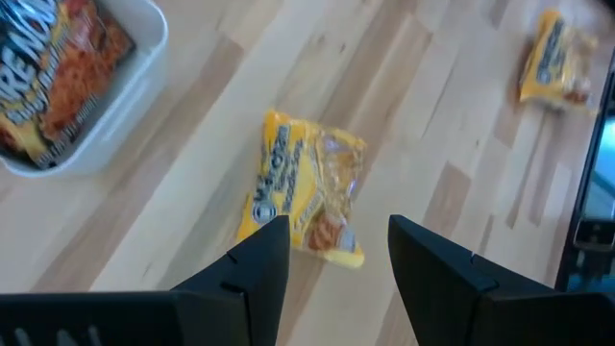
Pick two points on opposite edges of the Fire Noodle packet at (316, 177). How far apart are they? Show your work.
Actual size ≈ 12.0 cm
Endpoints: (300, 249), (328, 128)
Apparent size = √((328 - 300)² + (249 - 128)²) = 124 px
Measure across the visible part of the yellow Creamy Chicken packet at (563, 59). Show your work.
Actual size ≈ 12.5 cm
Endpoints: (555, 108), (570, 26)
Apparent size = √((570 - 555)² + (108 - 26)²) = 83 px
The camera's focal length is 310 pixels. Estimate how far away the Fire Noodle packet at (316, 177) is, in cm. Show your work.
Distance = focal length · actual size / apparent size = 310 · 12.0 / 124 = 30.0 cm
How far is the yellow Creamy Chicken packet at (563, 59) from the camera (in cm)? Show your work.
Distance = focal length · actual size / apparent size = 310 · 12.5 / 83 = 46.7 cm
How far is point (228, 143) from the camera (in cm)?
30.2
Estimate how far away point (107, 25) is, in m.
0.234
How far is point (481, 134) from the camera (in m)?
0.416
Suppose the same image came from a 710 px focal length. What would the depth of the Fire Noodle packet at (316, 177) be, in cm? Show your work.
Distance = focal length · actual size / apparent size = 710 · 12.0 / 124 = 68.7 cm
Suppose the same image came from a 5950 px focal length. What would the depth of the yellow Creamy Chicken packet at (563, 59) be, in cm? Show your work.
Distance = focal length · actual size / apparent size = 5950 · 12.5 / 83 = 896.1 cm
